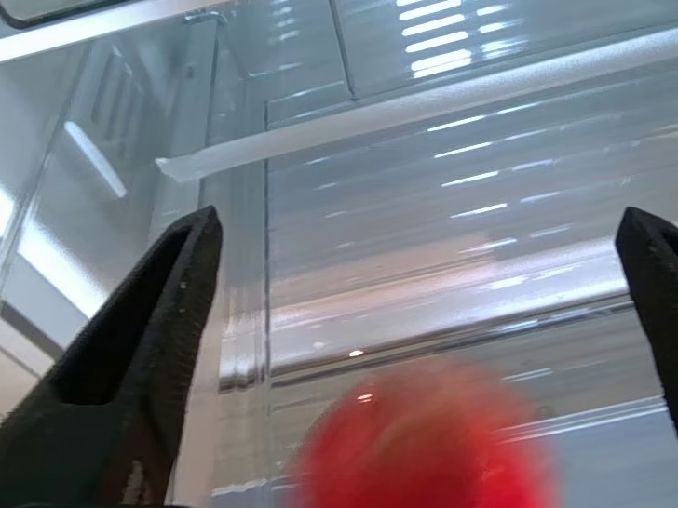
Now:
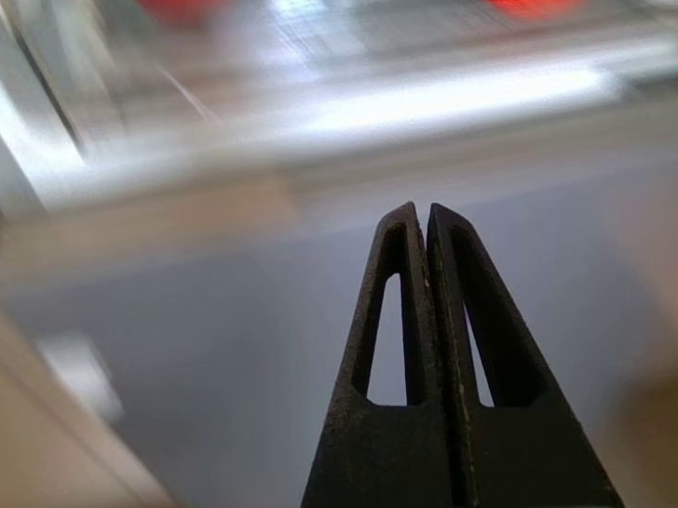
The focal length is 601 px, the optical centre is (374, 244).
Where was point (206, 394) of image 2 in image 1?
out of view
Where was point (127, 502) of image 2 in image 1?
out of view
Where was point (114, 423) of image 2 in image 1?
out of view
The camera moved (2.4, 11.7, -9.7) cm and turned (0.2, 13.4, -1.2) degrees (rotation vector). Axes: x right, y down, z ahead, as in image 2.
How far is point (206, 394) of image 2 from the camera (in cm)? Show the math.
Match in image 1: out of view, so can't triangulate
Depth by eye ≈ 50.5 cm
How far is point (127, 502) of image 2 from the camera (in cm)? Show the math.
Match in image 1: out of view, so can't triangulate
Depth by eye ≈ 80.8 cm
